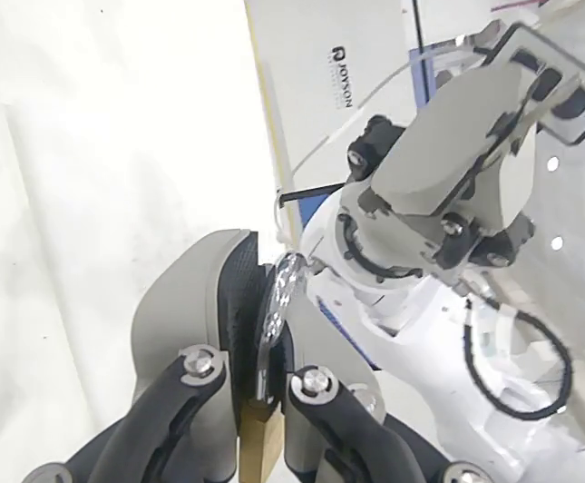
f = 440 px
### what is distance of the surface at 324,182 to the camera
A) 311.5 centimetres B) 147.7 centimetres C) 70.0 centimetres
A)

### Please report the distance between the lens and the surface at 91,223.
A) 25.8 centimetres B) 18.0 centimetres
A)

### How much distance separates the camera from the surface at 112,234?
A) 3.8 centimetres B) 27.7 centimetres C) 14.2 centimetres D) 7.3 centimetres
B)

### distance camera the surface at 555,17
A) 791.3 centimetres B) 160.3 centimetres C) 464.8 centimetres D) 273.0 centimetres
A)

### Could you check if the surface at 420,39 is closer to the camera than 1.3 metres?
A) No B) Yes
A)

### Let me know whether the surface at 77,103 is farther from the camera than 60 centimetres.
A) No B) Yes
A)

